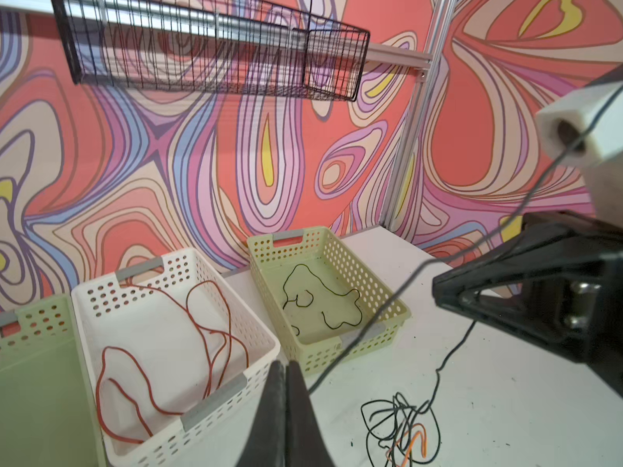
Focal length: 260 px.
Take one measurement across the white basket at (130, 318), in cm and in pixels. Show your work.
Real span ~ 29.5 cm
Edges: (146, 261), (205, 434)
Apparent span = sqrt((205 - 146)**2 + (434 - 261)**2) = 183 px
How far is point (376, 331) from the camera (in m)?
0.401
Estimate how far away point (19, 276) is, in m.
0.429
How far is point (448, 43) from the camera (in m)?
0.659
